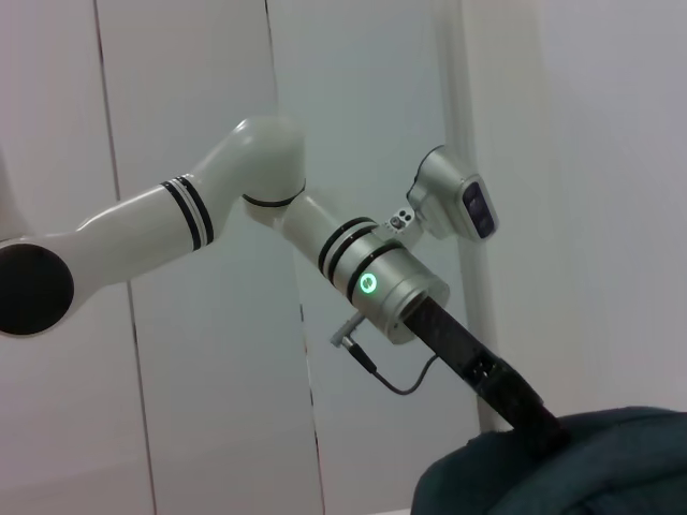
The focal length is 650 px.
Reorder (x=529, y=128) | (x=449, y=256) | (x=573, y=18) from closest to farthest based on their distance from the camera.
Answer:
(x=573, y=18) → (x=529, y=128) → (x=449, y=256)

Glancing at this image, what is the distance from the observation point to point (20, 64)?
1487 mm

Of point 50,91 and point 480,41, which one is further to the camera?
point 50,91

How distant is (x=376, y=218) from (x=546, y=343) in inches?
20.70

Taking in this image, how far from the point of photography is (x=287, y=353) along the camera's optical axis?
5.045 feet

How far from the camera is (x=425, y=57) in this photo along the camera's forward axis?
1.456m

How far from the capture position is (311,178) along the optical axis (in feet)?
4.948

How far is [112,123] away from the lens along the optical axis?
4.964 feet

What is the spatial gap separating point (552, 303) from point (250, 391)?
30.29 inches

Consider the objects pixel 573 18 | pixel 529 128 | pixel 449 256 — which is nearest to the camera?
pixel 573 18

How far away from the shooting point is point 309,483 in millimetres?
1557

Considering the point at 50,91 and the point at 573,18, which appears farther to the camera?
the point at 50,91

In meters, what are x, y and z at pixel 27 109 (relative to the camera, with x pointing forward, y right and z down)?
(1.494, -0.736, -0.343)

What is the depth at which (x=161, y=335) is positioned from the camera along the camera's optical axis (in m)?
1.518

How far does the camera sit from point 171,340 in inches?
59.82

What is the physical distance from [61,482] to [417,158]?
1.109 m

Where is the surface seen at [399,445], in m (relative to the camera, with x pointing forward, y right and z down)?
(1.533, 0.116, 0.436)

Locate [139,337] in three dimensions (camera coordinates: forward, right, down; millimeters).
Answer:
(1518, -492, 179)

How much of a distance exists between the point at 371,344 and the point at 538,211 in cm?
57.9

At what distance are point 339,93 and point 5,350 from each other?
95.8 cm

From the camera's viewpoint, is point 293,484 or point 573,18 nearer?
point 573,18

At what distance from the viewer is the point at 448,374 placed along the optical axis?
1.509m

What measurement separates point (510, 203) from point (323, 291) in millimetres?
513
